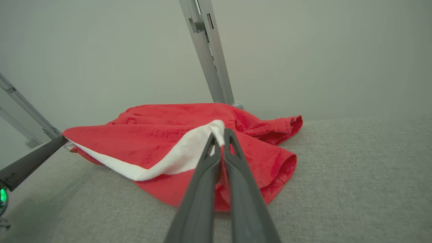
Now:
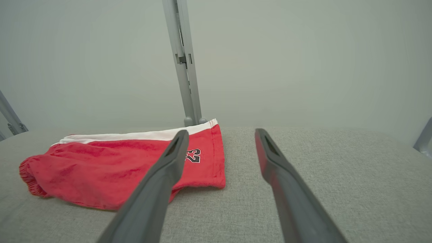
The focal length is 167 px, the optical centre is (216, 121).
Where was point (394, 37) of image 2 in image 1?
out of view
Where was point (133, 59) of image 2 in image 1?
[138, 36]
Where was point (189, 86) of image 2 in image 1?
[213, 62]
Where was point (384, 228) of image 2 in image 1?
out of view
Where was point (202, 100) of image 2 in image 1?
[232, 78]
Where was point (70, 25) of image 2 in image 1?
[62, 7]
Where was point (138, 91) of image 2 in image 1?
[153, 77]
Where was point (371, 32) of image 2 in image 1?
out of view
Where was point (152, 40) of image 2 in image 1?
[155, 4]
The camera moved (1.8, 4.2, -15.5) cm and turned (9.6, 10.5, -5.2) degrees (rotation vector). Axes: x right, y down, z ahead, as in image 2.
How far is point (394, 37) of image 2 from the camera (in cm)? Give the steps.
Match in image 1: out of view, so can't triangulate
Depth ≈ 48.0 cm
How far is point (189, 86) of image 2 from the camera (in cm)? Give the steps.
Match in image 1: (213, 62)
Lens distortion: small
Without the rotation = (213, 62) rotated by (-9.6, -10.5, 5.2) degrees = (187, 90)
Disparity in y = 90 - 86 = 4 px, too small to triangulate
Depth ≈ 66.7 cm
